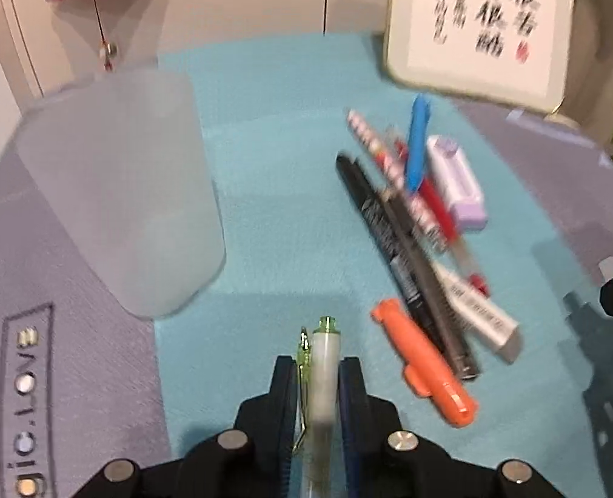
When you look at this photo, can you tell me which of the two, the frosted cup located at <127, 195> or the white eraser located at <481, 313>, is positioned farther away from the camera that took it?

The white eraser.

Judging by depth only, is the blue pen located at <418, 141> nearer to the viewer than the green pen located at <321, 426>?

No.

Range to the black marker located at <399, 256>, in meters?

Approx. 0.183 meters.

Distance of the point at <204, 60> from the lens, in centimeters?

Approx. 34.5 centimeters.

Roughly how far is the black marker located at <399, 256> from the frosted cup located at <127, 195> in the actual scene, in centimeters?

Approx. 12.9 centimeters.

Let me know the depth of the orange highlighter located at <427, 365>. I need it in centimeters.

Approx. 14.5 centimeters.

